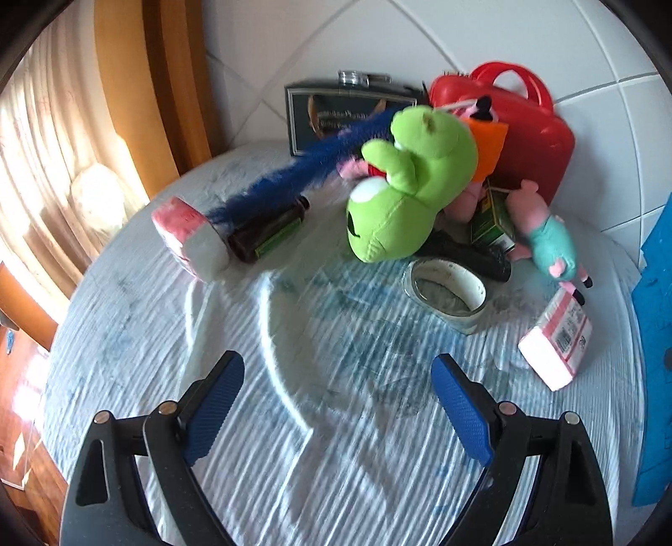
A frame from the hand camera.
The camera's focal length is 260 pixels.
- greater camera distance (pixel x=398, y=497, pixel x=390, y=290): Pixel x=390, y=290
- more distant of pixel x=533, y=279 / pixel x=209, y=128: Pixel x=209, y=128
- distance between pixel x=239, y=144 and pixel x=533, y=279: 811 millimeters
- depth of pixel x=472, y=233: 340 millimeters
- pixel x=239, y=144 depth value: 664 millimeters
- real distance pixel x=398, y=497 to pixel x=390, y=290: 236 millimeters
- Distance (pixel x=209, y=128, pixel x=132, y=257): 426 millimeters
- pixel x=132, y=257 range from camera: 360 millimeters
